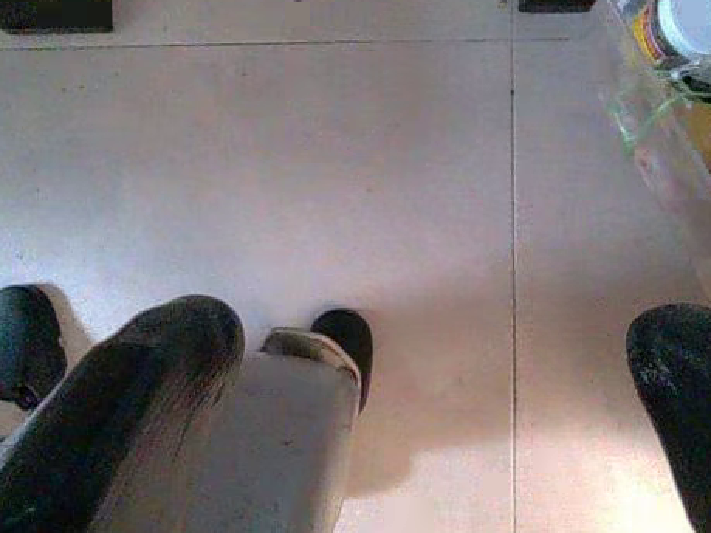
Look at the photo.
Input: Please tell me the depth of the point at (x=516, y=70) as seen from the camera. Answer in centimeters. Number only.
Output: 61.8
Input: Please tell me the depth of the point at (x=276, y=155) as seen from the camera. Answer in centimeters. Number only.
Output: 63.8
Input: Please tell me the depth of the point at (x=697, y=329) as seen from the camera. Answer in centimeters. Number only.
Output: 8.5
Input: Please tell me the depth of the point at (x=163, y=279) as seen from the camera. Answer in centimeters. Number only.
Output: 64.9
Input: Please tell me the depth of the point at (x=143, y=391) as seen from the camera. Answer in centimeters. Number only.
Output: 7.2
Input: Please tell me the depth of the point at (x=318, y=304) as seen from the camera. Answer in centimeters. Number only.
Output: 63.9
